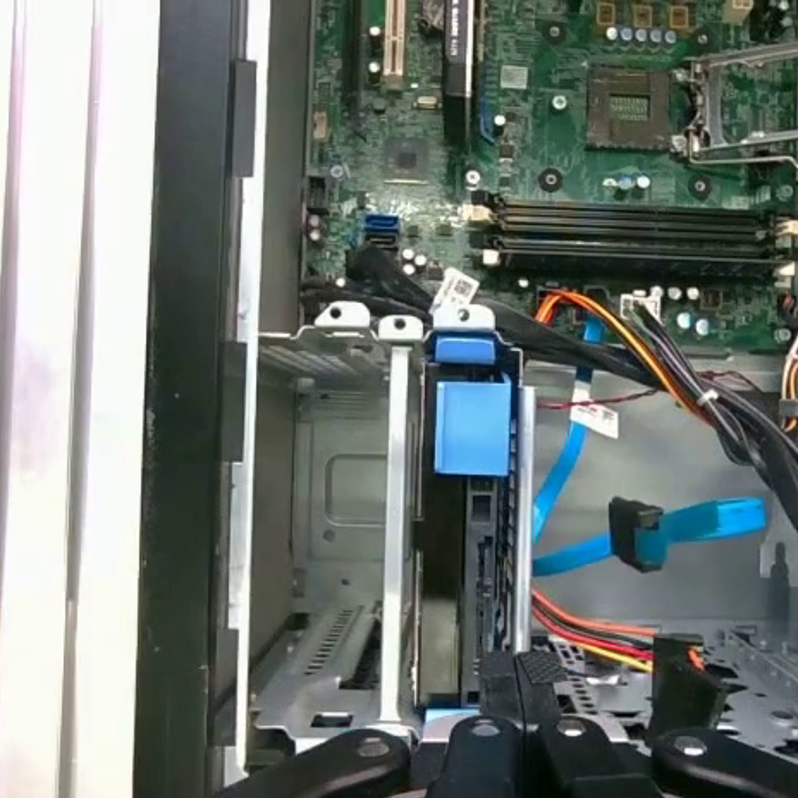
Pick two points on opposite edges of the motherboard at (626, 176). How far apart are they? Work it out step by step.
Real size ~ 24.0 cm
Opposite edges: (310, 176), (797, 176)
Apparent size = 797 - 310 = 487 px
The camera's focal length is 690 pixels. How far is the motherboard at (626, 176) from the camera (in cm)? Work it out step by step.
Depth = focal length * real size / apparent size = 690 * 24.0 / 487 = 34.0 cm
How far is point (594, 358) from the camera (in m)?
0.279
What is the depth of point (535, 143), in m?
0.337
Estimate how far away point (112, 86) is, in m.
0.176
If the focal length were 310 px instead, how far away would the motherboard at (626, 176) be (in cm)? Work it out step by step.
Depth = focal length * real size / apparent size = 310 * 24.0 / 487 = 15.3 cm
